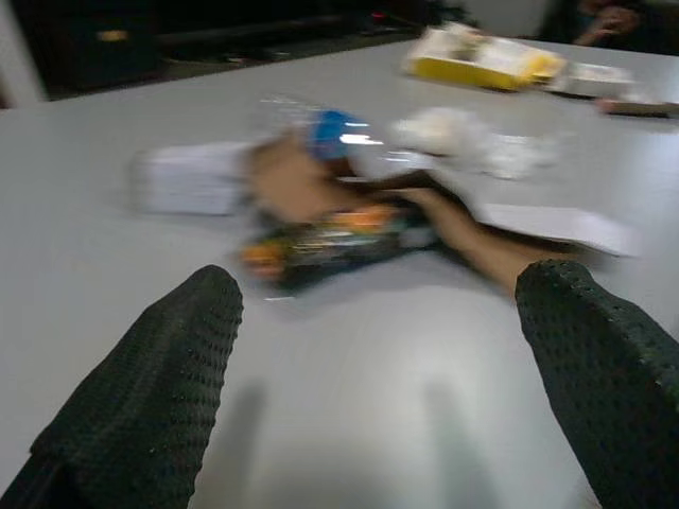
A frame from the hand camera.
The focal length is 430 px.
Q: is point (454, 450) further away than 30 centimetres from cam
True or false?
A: False
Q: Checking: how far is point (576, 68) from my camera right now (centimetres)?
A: It's roughly 59.0 centimetres from the lens.
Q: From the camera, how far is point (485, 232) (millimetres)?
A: Roughly 272 millimetres.
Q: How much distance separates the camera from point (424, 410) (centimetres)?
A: About 17.7 centimetres from the camera.
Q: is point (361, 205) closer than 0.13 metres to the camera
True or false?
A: False
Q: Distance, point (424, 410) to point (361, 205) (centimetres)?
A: approx 12.4 centimetres
